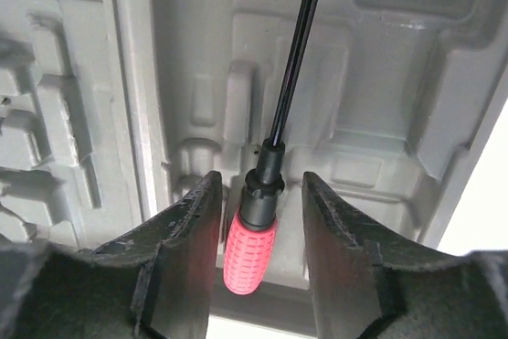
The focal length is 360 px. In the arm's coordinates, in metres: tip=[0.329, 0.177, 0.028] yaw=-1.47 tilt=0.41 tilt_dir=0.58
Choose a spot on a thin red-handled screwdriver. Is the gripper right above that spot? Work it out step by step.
Thin red-handled screwdriver: at (277, 138)
Going straight down, the gripper lands at: (261, 178)
Gap right in the picture ≈ 0.007 m
Gap up in the picture ≈ 0.022 m
Picture right, in the arm's axes = (cos(yaw), sin(yaw)) = (cos(-1.47), sin(-1.47)) = (0.101, -0.995)
Picture up, in the arm's axes = (-sin(yaw), cos(yaw)) = (0.995, 0.101)
Move = gap right × picture right + gap up × picture up = 0.007 × (0.101, -0.995) + 0.022 × (0.995, 0.101) = (0.023, -0.005) m
Goal = tip + move = (0.329, 0.177) + (0.023, -0.005) = (0.352, 0.172) m
Length of the move = √(0.023² + (-0.005)²) = 0.024 m
Lined up (within 0.02 m)? 0.024 ≥ 0.02, so no
